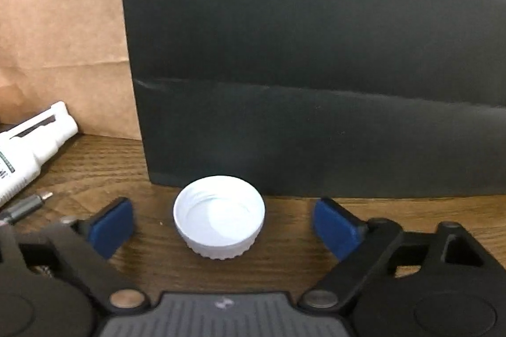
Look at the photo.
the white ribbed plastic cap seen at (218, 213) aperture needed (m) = 0.042
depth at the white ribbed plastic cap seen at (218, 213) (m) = 0.149
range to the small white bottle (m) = 0.160
